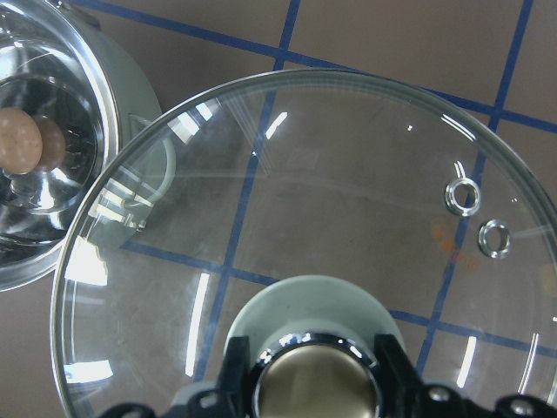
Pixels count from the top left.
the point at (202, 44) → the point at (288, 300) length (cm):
33.7
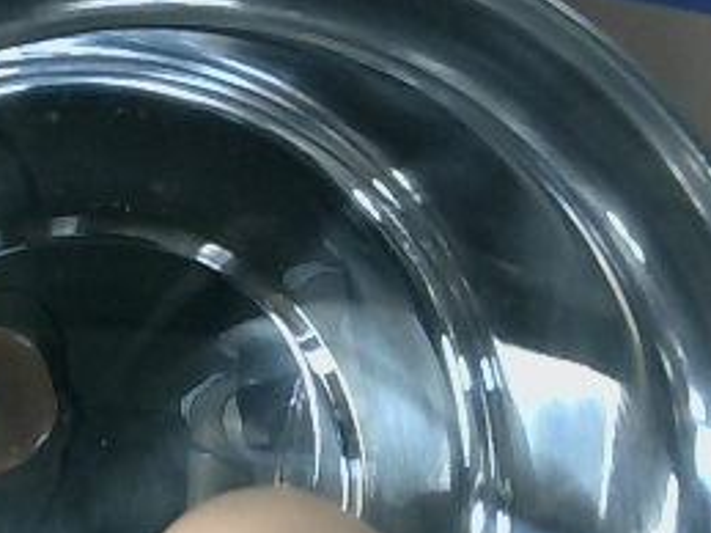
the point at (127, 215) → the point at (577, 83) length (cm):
10.4
